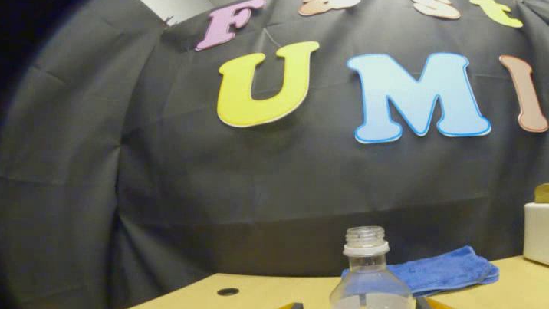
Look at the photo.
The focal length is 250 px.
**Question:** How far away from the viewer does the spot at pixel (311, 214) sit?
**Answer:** The spot at pixel (311, 214) sits about 59.4 centimeters away.

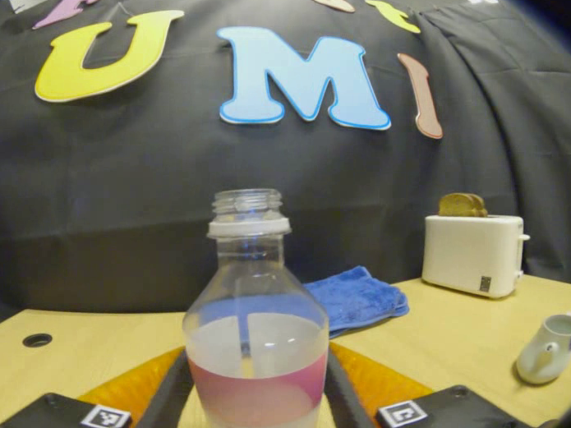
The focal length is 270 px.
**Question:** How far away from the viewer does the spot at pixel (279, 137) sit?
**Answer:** The spot at pixel (279, 137) sits about 46.8 centimeters away.

